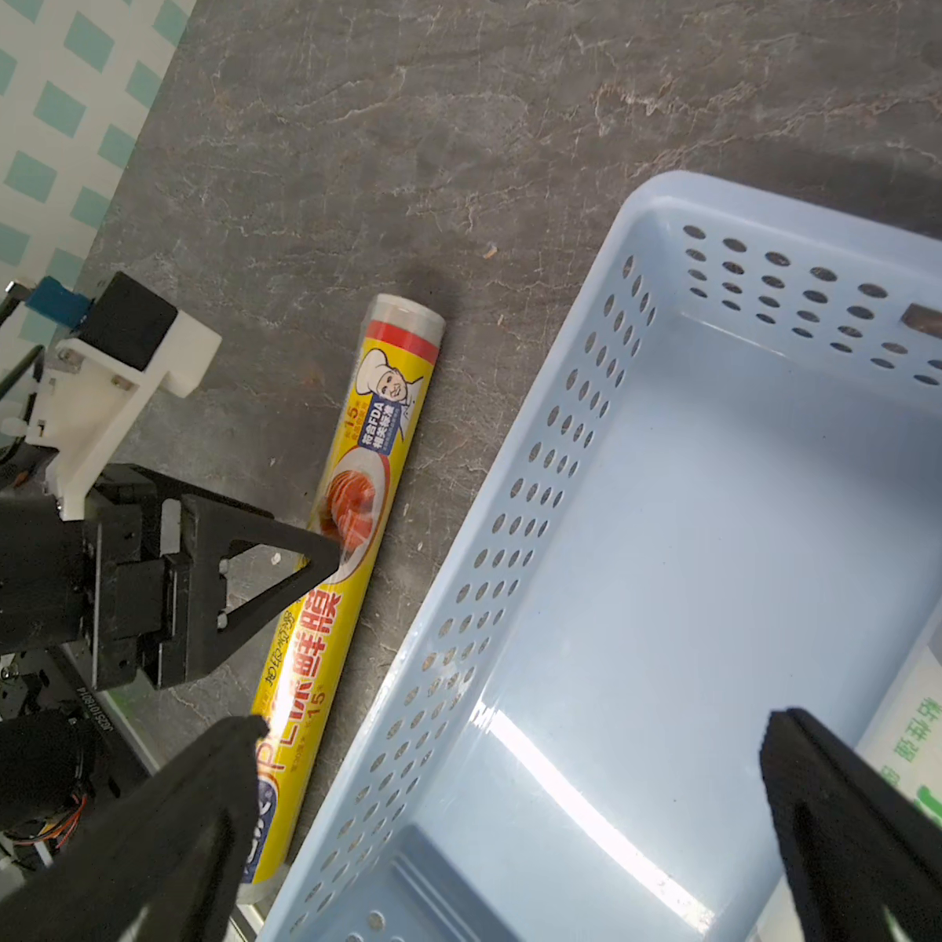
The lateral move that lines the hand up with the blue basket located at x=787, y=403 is 12.3 centimeters right.
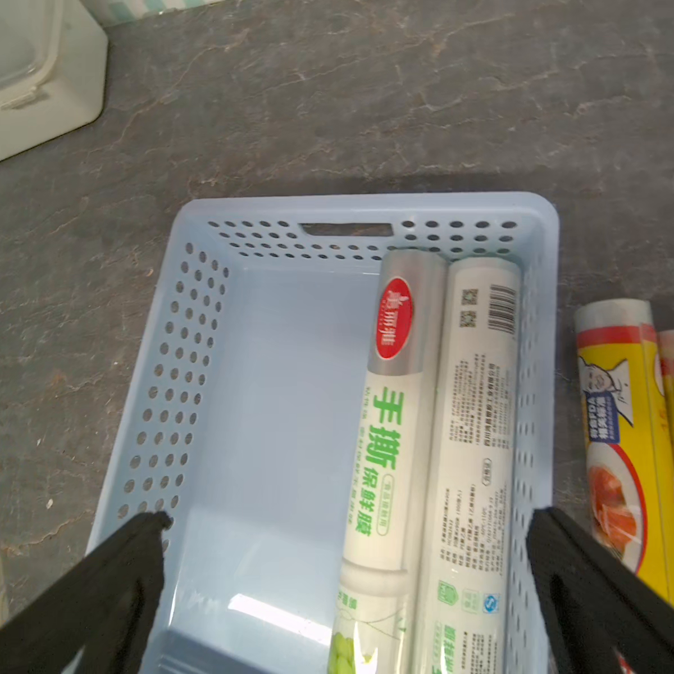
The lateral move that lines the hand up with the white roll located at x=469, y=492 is 7.1 centimeters right.
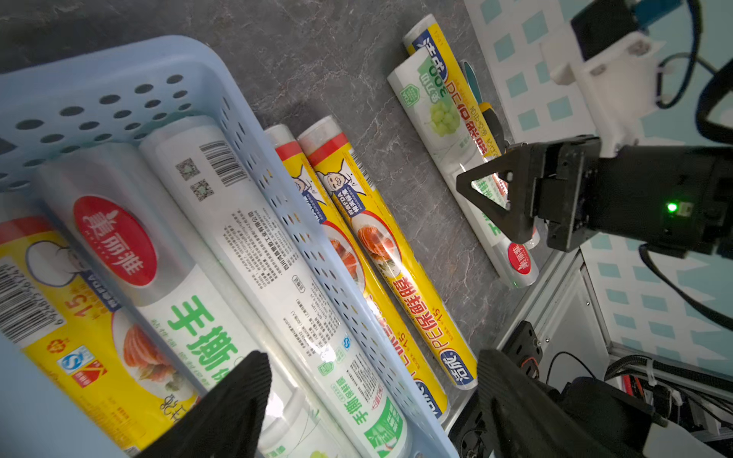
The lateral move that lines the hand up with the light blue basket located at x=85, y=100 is 12.5 centimeters left.
